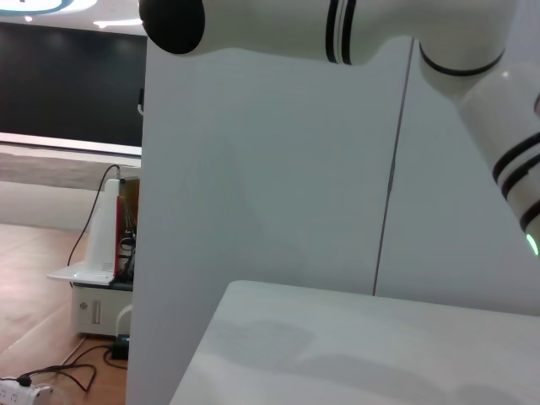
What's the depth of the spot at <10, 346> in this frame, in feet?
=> 7
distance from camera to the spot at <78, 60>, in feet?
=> 18
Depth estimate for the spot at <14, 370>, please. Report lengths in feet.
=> 7
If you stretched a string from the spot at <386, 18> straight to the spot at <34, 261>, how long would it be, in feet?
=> 11
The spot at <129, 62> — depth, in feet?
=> 17
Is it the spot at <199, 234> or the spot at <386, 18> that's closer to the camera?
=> spot at <386, 18>
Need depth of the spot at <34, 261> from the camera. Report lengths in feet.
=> 11
